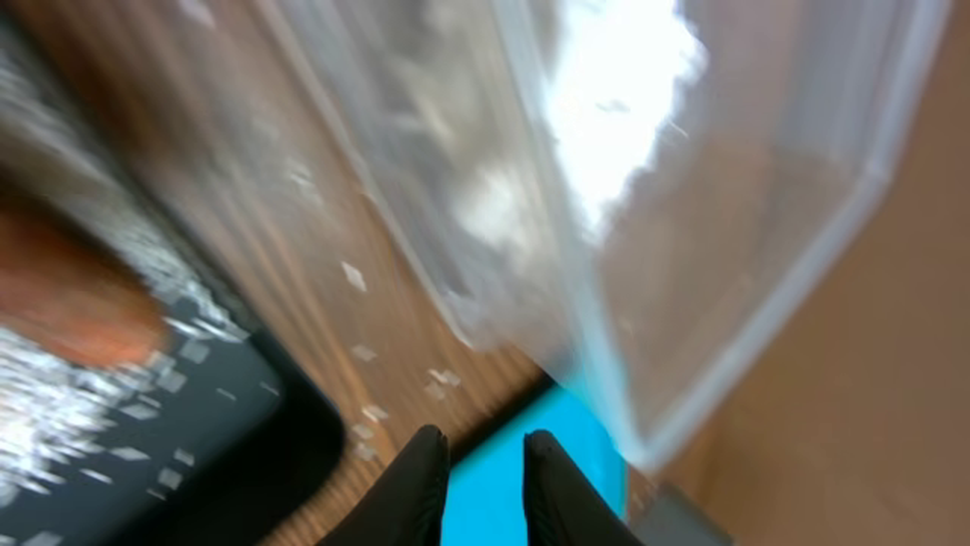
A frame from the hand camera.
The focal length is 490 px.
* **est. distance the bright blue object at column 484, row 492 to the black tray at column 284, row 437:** 6.9 inches
